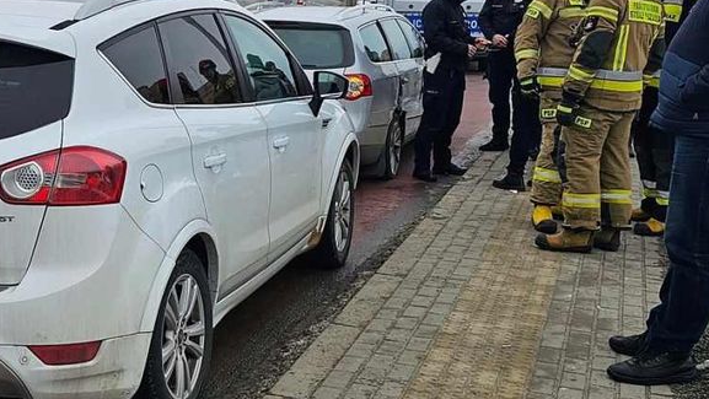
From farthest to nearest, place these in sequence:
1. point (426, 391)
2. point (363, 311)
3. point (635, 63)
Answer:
point (635, 63)
point (363, 311)
point (426, 391)

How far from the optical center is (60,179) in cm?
349

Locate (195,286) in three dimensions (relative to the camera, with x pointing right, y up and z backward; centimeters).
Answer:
(-66, -36, -428)

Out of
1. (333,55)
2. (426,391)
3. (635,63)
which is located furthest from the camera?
(333,55)

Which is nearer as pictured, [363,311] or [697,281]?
[697,281]

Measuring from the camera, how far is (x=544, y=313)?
225 inches

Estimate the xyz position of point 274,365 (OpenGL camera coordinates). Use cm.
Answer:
(-39, -79, -498)

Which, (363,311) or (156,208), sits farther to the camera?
(363,311)

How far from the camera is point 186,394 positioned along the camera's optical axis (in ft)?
14.0

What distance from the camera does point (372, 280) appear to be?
6.20 meters

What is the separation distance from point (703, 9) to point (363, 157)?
531 centimetres

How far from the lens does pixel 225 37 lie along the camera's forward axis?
513 centimetres

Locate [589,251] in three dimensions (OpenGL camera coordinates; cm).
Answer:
(156, -34, -714)

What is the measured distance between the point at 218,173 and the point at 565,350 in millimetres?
1927

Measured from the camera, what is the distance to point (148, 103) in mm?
4060

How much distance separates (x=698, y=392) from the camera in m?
4.63

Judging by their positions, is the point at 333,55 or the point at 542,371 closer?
the point at 542,371

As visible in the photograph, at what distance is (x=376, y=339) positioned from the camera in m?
5.15

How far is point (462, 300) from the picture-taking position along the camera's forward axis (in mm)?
5869

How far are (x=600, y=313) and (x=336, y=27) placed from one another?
13.8 ft

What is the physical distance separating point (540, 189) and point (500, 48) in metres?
2.71

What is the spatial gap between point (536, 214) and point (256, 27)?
286cm

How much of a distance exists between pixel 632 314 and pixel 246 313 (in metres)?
2.08
